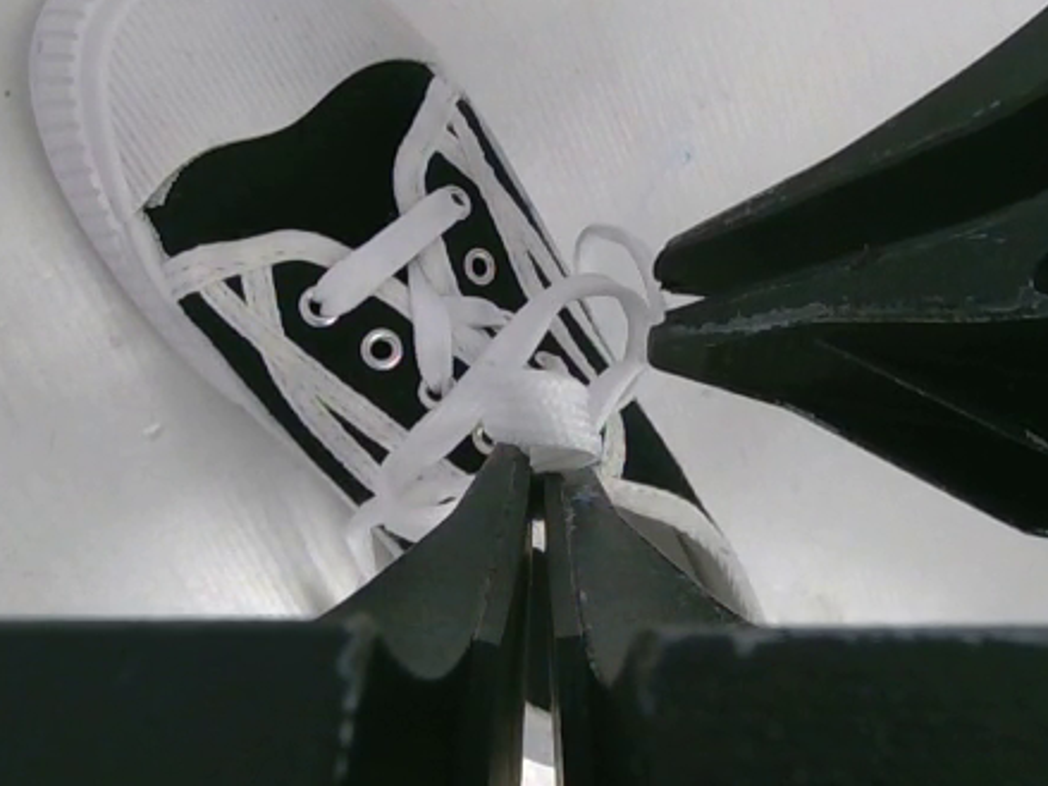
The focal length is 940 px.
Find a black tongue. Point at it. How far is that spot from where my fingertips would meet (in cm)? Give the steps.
Where the fingertips would meet: pixel (537, 459), depth ≈ 14.9 cm
Black tongue: pixel (316, 175), depth ≈ 20.3 cm
Ahead = object depth - fingertip depth = 20.3 - 14.9 = 5.4 cm
Right of the fingertips ≈ -4.9 cm
Down from the fingertips ≈ -5.5 cm
Distance = √(ahead² + right² + down²) = √(5.4² + (-4.9)² + (-5.5)²) = 9.1 cm
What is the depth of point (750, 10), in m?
0.32
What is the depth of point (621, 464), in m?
0.22
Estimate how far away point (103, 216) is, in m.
0.19
